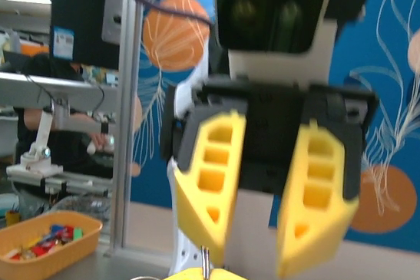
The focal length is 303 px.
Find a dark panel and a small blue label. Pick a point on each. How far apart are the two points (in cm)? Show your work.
Dark panel: at (91, 24), depth ≈ 76.5 cm
Small blue label: at (62, 44), depth ≈ 74.0 cm
Difference in the image plane ≈ 8.8 cm
Depth difference = 76.5 - 74.0 = 2.5 cm
Straight-line distance = sqrt(difference in the image plane^2 + depth difference^2) = sqrt(8.8^2 + 2.5^2) = 9.1 cm
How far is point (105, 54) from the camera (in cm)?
80.9
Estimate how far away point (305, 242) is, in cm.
10.6
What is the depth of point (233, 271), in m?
0.768
